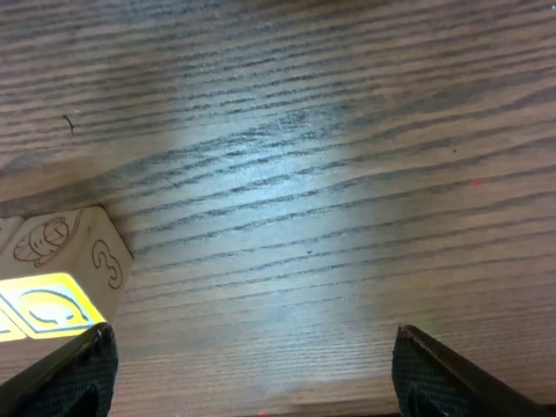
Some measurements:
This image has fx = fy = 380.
What is the Euclidean distance from the gripper fingertips to the block near x=56, y=278?
(1) 2.3 inches (2) 1.3 inches
(1) 2.3 inches
